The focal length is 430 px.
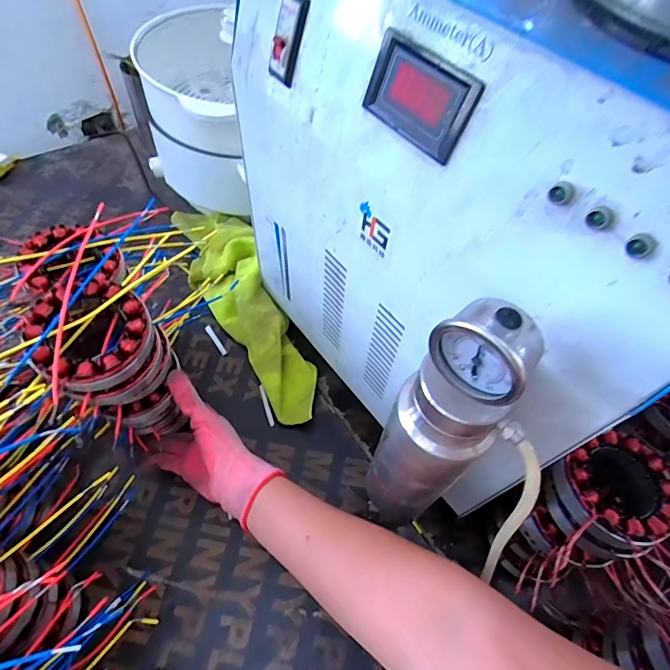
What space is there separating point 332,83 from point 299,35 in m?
0.041

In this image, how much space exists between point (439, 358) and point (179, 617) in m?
0.393

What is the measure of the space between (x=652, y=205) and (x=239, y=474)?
13.68 inches

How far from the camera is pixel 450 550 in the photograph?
0.452 metres

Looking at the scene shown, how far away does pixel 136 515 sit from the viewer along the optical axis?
46.1 cm

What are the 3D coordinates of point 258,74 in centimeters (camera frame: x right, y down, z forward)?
(-5.8, -19.8, 32.6)

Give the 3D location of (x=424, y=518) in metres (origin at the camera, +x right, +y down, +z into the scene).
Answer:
(0.098, 0.201, 0.471)

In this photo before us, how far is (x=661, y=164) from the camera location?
0.170m

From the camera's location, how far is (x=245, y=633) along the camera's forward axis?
412 millimetres

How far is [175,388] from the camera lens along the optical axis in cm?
40.7

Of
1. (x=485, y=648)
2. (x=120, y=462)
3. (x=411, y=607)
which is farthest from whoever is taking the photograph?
(x=120, y=462)

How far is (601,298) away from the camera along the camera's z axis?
20.0 cm

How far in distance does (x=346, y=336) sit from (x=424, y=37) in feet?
0.886

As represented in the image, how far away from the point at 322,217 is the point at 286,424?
0.264 meters

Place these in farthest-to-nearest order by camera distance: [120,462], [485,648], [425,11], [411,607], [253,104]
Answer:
1. [120,462]
2. [253,104]
3. [411,607]
4. [485,648]
5. [425,11]

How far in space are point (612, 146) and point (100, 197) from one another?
0.742 meters

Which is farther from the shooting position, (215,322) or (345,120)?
(215,322)

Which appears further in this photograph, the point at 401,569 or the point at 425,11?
the point at 401,569

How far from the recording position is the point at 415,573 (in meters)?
0.281

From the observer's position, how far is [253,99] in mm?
346

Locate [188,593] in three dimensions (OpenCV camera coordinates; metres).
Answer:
(-0.146, 0.257, 0.427)

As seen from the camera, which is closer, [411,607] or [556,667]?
[556,667]

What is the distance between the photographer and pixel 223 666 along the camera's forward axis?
397mm
